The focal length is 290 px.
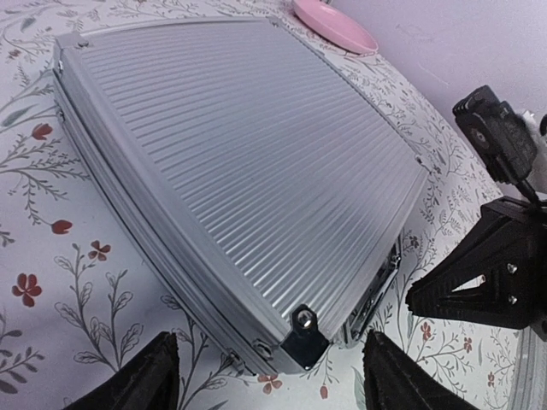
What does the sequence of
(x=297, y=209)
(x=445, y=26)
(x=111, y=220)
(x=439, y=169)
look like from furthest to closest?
1. (x=445, y=26)
2. (x=439, y=169)
3. (x=111, y=220)
4. (x=297, y=209)

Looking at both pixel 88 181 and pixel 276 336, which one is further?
pixel 88 181

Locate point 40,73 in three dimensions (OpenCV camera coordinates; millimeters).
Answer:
(-187, -104, 169)

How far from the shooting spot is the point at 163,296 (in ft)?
0.45

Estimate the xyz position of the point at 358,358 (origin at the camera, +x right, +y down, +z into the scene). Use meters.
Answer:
(0.057, 0.103, 0.166)

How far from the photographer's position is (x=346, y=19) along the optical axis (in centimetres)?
54.4

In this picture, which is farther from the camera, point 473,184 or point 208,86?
point 473,184

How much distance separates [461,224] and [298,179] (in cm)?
30.7

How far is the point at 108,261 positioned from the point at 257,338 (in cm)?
8.9

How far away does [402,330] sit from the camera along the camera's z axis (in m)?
0.19

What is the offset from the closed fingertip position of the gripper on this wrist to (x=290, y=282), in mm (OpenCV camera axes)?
(7, -22, 11)

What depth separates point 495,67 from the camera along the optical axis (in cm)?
46.6

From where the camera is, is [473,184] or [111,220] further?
[473,184]

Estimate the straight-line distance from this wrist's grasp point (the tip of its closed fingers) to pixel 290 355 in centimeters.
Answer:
0.8

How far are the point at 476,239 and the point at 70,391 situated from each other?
0.759 ft

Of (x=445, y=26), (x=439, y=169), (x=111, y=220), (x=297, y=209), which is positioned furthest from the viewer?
(x=445, y=26)

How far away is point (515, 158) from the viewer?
0.373 feet

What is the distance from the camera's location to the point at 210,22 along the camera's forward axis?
18.5 centimetres

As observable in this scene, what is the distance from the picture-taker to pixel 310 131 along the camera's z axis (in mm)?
160

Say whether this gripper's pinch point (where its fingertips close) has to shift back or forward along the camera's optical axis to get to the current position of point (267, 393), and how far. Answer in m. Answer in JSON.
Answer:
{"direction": "forward", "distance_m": 0.039}

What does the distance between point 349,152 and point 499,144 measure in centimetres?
8.8

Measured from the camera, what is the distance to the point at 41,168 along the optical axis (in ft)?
0.45

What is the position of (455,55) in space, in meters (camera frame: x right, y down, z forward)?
(0.421, -0.334, 0.517)

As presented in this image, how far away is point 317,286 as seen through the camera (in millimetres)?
109

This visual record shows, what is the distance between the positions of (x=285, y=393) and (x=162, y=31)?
227 mm

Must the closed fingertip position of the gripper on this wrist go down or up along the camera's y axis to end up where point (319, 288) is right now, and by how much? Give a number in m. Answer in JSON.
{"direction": "up", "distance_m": 0.018}

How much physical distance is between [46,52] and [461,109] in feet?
1.04
